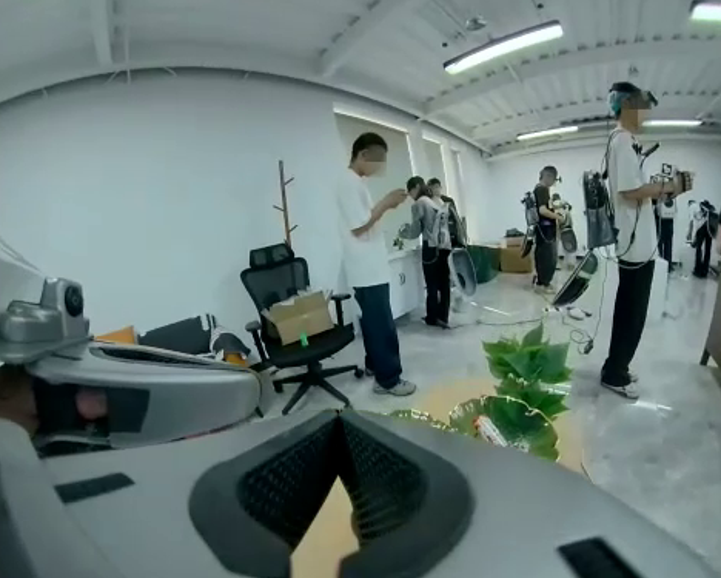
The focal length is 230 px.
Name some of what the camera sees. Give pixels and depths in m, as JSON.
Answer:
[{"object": "potted plant", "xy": [529, 367], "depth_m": 0.420}]

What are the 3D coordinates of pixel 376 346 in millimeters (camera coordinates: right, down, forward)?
(100, 344, 1377)

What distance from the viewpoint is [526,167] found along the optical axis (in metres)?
3.969

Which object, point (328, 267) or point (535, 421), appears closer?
point (535, 421)

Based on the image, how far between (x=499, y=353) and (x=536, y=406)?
0.136 metres

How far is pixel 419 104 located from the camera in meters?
2.920

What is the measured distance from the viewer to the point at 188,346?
139.9 cm

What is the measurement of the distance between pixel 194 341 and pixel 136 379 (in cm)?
180.3

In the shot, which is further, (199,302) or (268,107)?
(268,107)

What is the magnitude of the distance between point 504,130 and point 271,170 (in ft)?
14.423

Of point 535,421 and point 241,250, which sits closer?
point 535,421

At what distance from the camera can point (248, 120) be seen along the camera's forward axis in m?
1.672

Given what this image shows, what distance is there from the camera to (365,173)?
127.2 cm

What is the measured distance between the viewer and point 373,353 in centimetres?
140.7

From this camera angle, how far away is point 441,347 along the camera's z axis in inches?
75.90

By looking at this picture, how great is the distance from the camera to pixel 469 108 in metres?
3.095

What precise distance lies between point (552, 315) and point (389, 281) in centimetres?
205.8

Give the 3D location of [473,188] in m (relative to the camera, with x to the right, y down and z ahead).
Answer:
(2.419, -2.123, 4.520)
